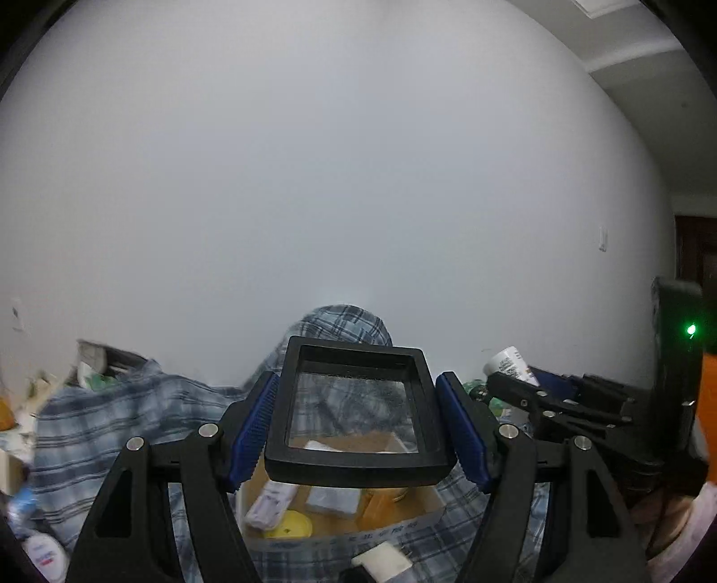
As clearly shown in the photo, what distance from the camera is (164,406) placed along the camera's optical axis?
325mm

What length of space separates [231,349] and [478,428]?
0.53m

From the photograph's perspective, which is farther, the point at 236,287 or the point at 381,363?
the point at 236,287

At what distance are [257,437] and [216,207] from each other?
19.91 inches

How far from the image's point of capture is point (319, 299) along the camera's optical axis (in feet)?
1.80

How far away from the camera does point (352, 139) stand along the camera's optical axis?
50.7 cm

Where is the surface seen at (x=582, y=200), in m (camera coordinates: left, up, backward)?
(-0.854, 0.389, -0.734)

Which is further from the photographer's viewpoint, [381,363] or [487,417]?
[381,363]

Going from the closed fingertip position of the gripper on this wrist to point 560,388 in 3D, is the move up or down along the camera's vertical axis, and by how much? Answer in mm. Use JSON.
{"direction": "down", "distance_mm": 30}

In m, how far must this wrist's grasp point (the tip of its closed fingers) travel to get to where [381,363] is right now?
0.01

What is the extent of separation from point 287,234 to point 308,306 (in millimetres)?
149

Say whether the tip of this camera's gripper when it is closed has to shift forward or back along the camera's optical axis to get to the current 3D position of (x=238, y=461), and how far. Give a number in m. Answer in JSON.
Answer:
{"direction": "back", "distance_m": 0.065}

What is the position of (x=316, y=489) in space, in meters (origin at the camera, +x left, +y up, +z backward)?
(0.055, -0.246, -0.299)

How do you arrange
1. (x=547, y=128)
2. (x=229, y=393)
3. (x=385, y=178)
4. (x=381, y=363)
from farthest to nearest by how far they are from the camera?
(x=547, y=128) > (x=385, y=178) > (x=229, y=393) > (x=381, y=363)

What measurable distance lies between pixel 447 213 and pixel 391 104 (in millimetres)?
292

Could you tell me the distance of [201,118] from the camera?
0.41 meters

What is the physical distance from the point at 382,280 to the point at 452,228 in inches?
8.33

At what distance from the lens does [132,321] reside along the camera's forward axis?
0.44 m

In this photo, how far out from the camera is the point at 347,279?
55.7 cm

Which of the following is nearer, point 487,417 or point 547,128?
point 487,417

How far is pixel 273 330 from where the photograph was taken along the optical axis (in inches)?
21.00

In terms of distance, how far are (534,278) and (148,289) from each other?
3.275 ft

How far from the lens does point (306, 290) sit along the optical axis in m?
0.54

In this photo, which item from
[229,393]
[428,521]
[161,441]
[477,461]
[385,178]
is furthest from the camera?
[385,178]

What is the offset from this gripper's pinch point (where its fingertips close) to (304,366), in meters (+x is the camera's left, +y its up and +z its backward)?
(0.027, 0.003, -0.004)

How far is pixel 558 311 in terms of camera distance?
764 millimetres

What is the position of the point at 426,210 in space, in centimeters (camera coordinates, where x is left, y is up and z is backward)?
(-15.2, 20.4, -57.7)
